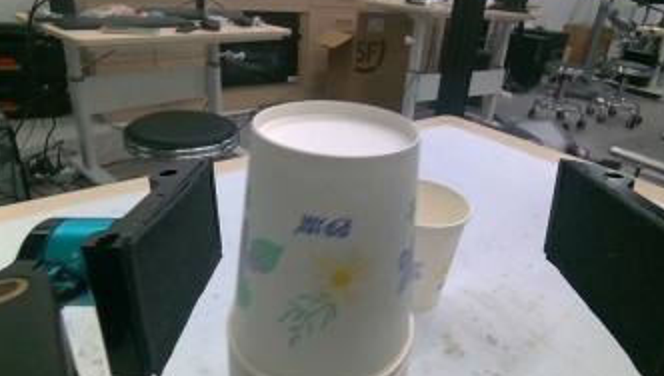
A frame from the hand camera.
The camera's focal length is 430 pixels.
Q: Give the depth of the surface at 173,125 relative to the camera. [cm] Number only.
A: 125.8
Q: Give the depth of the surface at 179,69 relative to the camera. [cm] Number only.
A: 187.5
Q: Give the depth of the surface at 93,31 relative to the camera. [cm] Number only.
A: 133.5
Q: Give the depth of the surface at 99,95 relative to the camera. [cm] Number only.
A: 171.0
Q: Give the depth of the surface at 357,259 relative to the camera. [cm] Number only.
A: 12.5
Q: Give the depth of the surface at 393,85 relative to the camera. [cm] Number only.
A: 271.5
